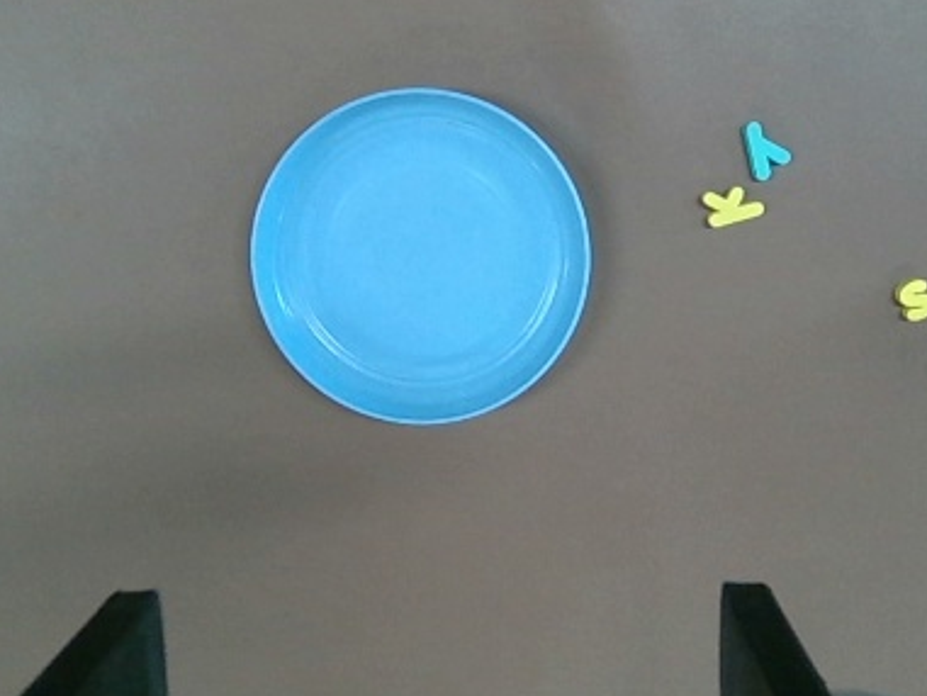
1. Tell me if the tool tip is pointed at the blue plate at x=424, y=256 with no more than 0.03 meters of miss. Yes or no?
no
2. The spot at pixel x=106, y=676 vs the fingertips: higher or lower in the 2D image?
lower
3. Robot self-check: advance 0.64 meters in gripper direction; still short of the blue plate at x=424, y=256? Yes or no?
no
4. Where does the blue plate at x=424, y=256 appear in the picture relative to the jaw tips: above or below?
above
